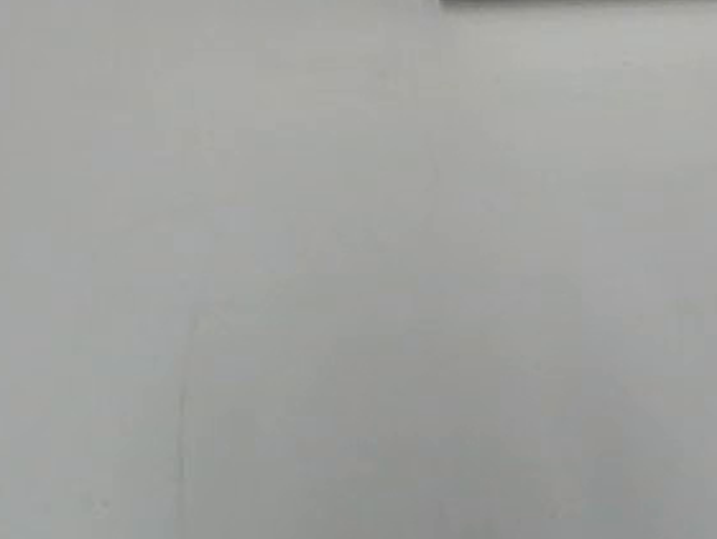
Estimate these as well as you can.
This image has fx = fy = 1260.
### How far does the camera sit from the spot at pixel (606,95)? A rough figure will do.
~50 cm

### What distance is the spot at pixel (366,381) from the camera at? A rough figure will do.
~42 cm

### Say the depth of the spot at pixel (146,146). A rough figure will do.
~48 cm

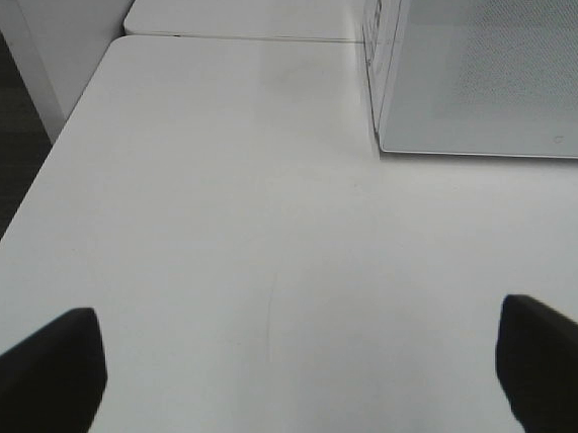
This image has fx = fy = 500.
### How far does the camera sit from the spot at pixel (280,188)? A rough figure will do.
~51 cm

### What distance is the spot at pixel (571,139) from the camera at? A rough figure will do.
~50 cm

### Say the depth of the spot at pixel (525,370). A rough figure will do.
~11 cm

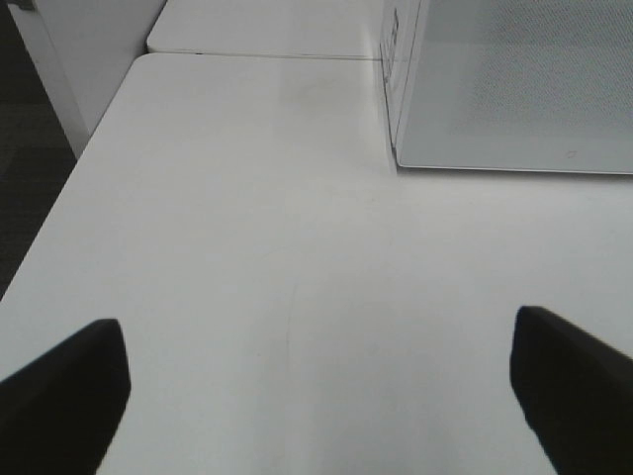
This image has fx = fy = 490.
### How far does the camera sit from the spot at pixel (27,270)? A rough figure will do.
~44 cm

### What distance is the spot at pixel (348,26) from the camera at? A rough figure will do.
~76 cm

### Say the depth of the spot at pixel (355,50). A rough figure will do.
~71 cm

